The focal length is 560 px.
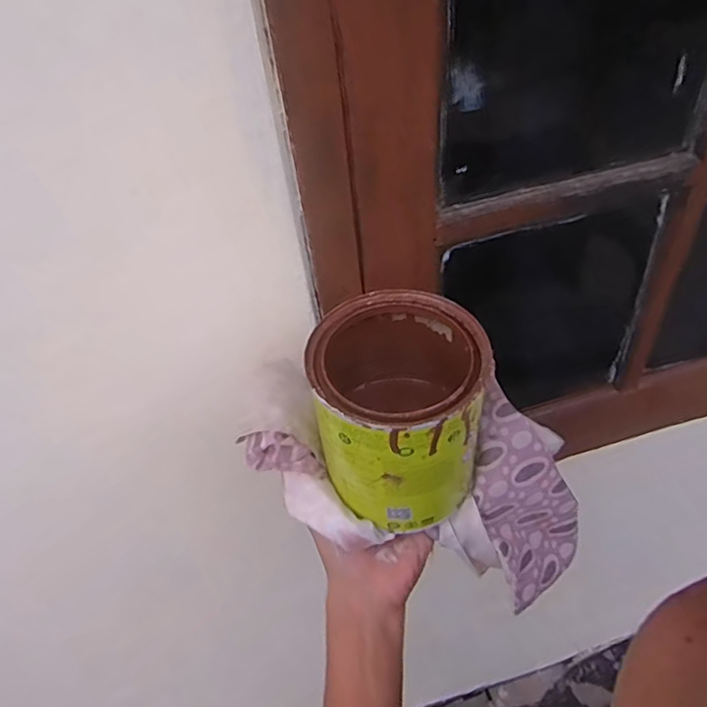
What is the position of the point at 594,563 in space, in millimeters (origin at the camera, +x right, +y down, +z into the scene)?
(549, 478, 1271)

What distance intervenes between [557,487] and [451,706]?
1.163 metres

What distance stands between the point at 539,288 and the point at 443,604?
1.074 m

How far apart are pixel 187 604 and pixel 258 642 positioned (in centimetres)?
19.3

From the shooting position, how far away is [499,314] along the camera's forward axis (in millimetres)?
2013

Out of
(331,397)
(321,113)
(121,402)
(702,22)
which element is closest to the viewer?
(331,397)

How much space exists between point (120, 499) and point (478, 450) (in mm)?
1079

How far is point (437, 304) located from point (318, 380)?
0.091 meters

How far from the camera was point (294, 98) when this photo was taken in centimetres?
34.7

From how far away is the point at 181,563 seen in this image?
1.315 meters

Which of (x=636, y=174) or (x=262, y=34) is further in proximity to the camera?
(x=636, y=174)

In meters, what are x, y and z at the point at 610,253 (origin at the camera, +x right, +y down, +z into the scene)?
(0.777, -0.301, 1.687)

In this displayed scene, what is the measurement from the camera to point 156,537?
4.250 ft

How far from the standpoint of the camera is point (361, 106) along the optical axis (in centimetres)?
36.3

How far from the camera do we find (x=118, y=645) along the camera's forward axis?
1.234 m

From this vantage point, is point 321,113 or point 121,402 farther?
point 121,402

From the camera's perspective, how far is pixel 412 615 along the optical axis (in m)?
1.376

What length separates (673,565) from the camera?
1.186 metres

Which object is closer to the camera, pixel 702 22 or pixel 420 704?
pixel 702 22

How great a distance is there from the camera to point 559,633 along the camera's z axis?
1298mm

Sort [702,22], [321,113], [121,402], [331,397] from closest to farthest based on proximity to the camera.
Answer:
[331,397] → [321,113] → [702,22] → [121,402]

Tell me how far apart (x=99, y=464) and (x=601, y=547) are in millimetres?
1128

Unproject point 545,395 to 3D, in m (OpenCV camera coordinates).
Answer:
(0.691, 0.153, 2.014)
